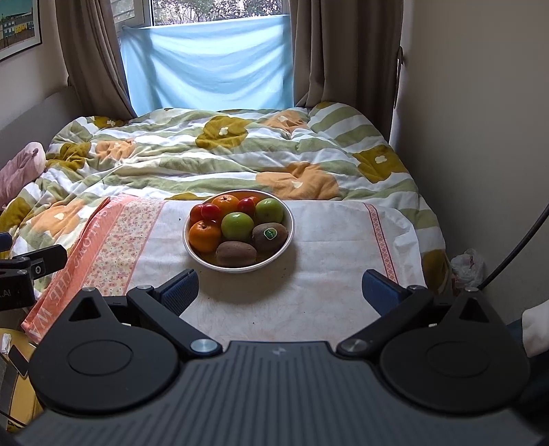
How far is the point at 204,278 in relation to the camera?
1.320 feet

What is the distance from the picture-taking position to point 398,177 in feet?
2.748

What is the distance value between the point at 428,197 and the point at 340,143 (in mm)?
495

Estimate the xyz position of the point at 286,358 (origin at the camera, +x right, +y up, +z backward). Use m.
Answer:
(0.002, -0.035, -0.053)

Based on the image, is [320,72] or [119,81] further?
[119,81]

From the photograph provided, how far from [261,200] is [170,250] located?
20.5cm

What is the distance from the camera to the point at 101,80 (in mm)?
1210

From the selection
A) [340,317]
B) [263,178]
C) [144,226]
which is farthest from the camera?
[263,178]

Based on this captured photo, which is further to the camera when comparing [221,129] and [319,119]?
[319,119]

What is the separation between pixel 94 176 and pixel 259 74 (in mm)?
1135

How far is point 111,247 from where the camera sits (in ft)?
1.459

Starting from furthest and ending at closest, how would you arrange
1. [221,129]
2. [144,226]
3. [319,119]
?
[319,119] > [221,129] > [144,226]

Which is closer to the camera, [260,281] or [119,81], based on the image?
[260,281]

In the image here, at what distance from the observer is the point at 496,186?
604mm

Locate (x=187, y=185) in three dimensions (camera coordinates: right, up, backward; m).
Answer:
(-0.331, 0.091, -0.898)

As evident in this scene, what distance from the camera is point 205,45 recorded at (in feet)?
4.331

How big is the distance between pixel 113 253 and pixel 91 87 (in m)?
1.525

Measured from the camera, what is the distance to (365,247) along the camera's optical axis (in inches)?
17.63

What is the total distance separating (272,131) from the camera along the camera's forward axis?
1063mm

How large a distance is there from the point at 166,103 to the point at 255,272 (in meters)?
1.594

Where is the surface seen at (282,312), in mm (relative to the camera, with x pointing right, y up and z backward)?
(7, -150, -359)

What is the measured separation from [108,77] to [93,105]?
0.253m

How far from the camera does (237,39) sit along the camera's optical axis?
1.305 metres
